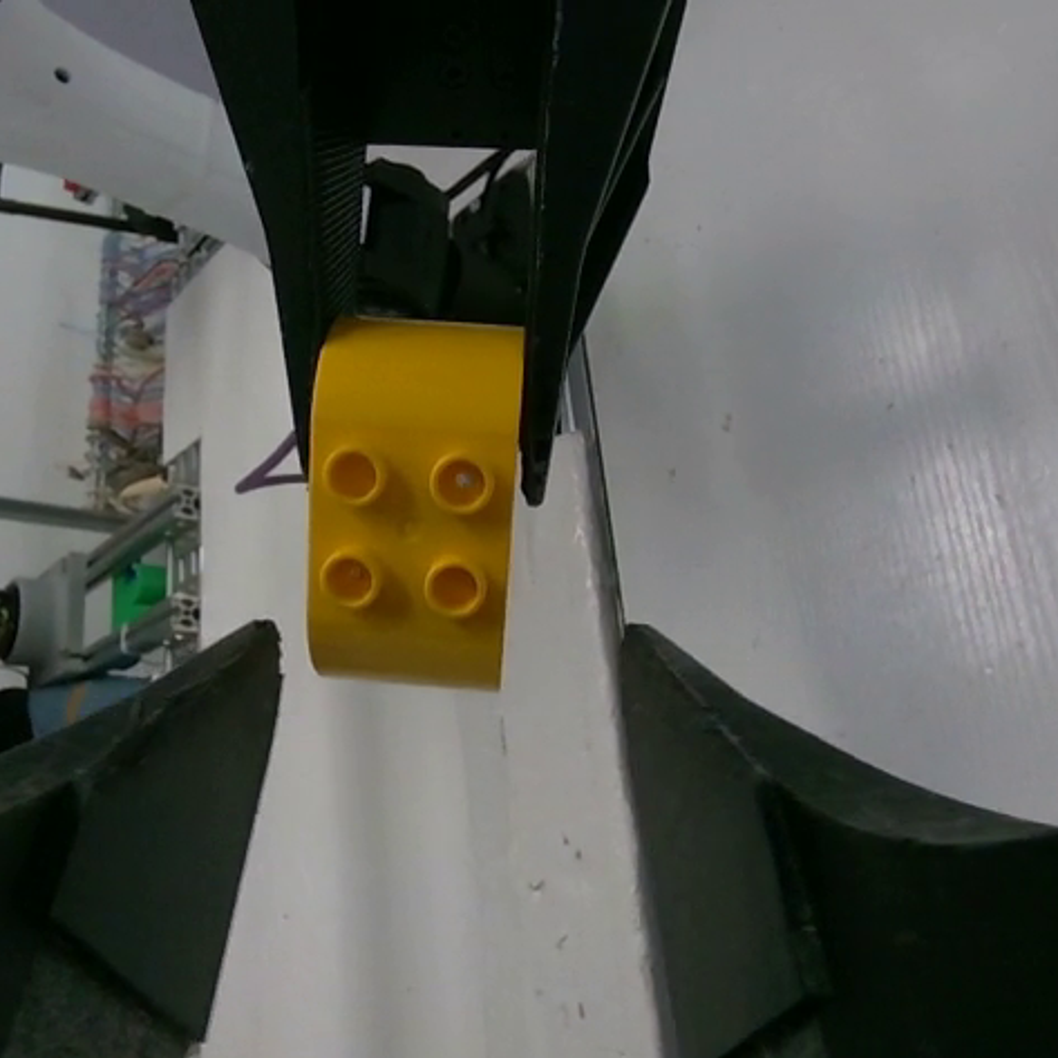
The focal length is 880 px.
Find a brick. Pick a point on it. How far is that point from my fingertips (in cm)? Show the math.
Where the fingertips would meet: at (447, 641), depth ~ 14.9 cm
Brick: at (410, 502), depth ~ 13.4 cm
Forward = object depth - fingertip depth = 13.4 - 14.9 = -1.5 cm
Right of the fingertips ~ -0.5 cm
Down from the fingertips ~ -2.3 cm
Straight-line distance = sqrt(forward**2 + right**2 + down**2) = sqrt((-1.5)**2 + (-0.5)**2 + (-2.3)**2) = 2.8 cm
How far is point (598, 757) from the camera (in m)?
0.480
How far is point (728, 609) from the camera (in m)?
0.440
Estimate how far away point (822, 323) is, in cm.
42.5
